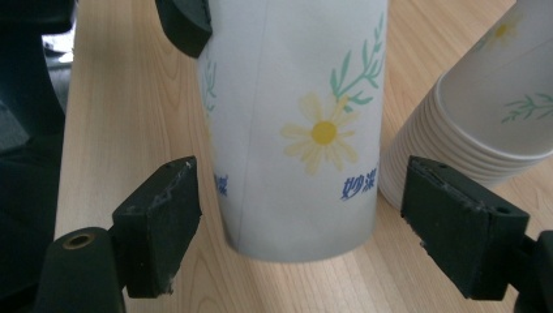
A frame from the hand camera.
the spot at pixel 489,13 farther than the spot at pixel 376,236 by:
17 cm.
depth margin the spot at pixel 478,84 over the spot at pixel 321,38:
6 cm.
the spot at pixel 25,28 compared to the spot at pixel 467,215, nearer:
The spot at pixel 467,215.
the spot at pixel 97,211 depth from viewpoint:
22 cm.
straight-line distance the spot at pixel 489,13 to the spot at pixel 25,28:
59 cm.
